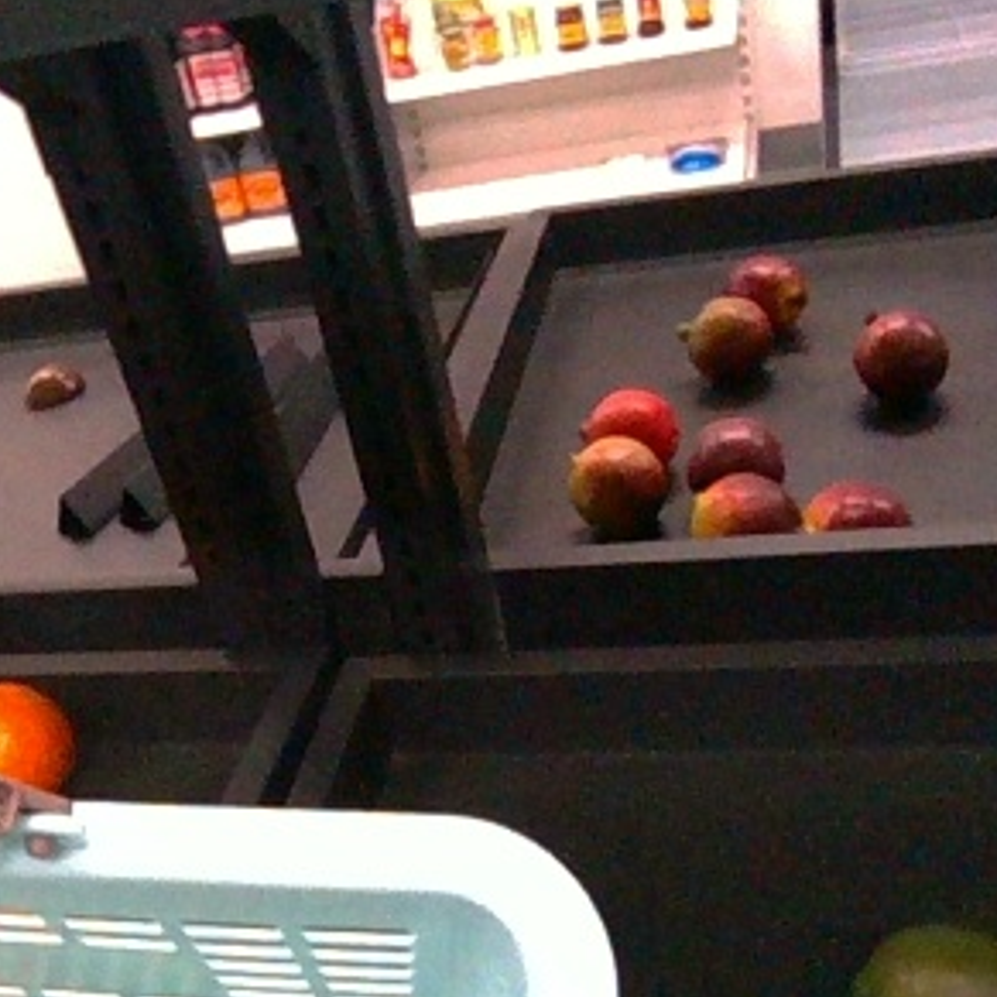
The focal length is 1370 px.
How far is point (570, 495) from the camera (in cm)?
111.8
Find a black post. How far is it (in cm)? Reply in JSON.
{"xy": [316, 83], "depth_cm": 73.7}
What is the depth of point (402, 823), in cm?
30.7
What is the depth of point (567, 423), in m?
1.270
